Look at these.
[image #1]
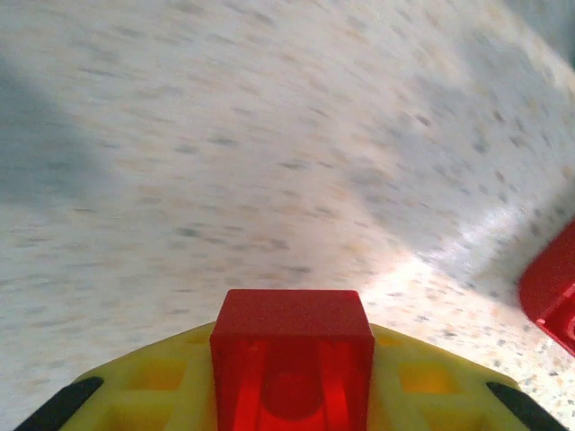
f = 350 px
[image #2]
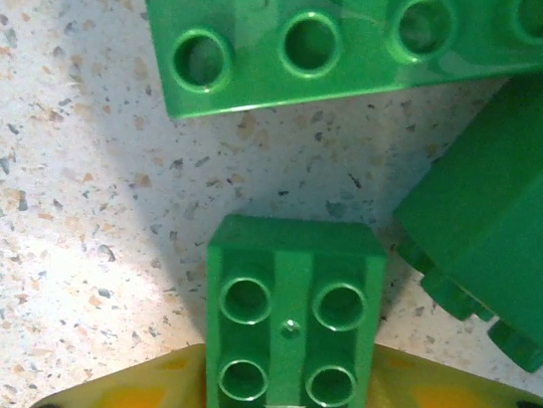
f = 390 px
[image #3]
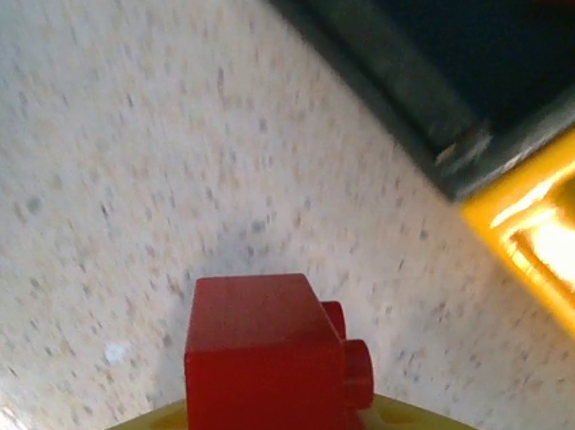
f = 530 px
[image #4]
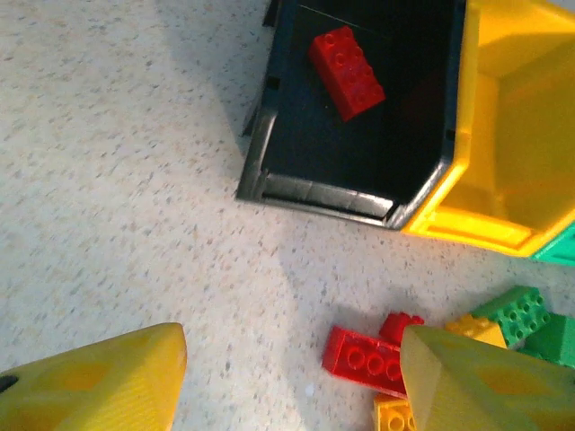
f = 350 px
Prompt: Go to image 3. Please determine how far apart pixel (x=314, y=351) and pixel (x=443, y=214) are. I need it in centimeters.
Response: 15

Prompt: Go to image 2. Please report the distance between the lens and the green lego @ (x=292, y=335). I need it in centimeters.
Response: 7

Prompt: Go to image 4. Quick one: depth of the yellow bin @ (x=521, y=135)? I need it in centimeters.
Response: 30

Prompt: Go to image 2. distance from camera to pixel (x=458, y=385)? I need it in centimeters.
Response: 7

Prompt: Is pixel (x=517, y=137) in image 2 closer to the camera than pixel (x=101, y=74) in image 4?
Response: Yes.

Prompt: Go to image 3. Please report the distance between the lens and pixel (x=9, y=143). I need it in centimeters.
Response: 20

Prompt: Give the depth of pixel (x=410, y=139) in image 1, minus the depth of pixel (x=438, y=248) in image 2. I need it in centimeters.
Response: 5

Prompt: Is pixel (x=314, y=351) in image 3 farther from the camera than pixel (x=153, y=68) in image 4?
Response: No.

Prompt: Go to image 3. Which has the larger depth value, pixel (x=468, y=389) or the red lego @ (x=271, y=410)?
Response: pixel (x=468, y=389)

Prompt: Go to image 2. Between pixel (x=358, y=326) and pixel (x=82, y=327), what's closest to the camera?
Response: pixel (x=358, y=326)

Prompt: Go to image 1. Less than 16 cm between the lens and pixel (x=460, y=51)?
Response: Yes.

